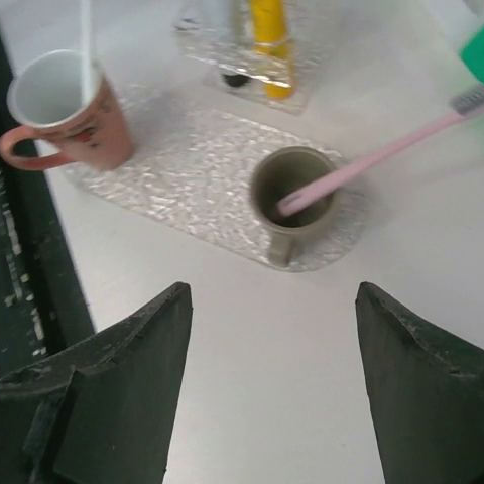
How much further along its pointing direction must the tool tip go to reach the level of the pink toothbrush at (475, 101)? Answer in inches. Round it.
5 inches.

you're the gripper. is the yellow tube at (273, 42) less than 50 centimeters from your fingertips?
Yes.

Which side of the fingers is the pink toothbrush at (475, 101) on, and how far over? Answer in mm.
105 millimeters right.

